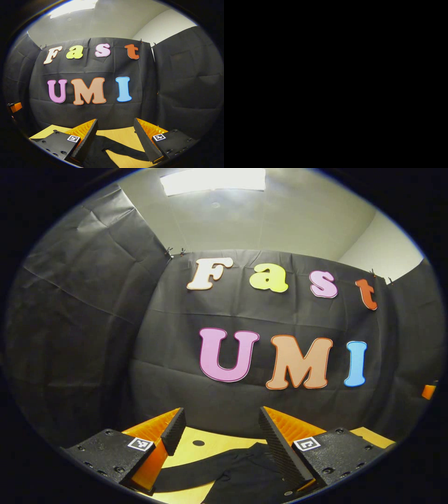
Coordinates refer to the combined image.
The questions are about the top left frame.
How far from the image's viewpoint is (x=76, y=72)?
762 millimetres

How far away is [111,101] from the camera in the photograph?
76.4 centimetres

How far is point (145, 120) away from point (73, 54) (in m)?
1.281

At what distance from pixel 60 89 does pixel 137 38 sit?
2.488m

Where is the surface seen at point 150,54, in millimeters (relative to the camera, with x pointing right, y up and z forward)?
(569, 527, 975)

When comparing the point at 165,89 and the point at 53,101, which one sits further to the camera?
the point at 165,89

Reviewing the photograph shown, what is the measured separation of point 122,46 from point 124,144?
1.211m

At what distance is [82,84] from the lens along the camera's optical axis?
74.3cm

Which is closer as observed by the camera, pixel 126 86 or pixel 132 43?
pixel 126 86

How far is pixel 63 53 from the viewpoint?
0.777 metres

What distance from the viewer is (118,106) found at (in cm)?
76.2

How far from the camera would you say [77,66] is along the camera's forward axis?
0.778 metres

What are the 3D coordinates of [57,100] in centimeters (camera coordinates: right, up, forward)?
(-61.4, -19.1, 67.9)

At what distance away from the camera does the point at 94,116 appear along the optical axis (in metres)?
0.708

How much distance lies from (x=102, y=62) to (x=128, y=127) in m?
0.880

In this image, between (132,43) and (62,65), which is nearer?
(62,65)

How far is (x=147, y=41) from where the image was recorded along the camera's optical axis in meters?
1.467

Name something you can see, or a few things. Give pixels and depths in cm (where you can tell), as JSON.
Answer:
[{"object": "table", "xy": [124, 137], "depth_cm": 48.1}, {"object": "dark garment", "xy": [99, 148]}]
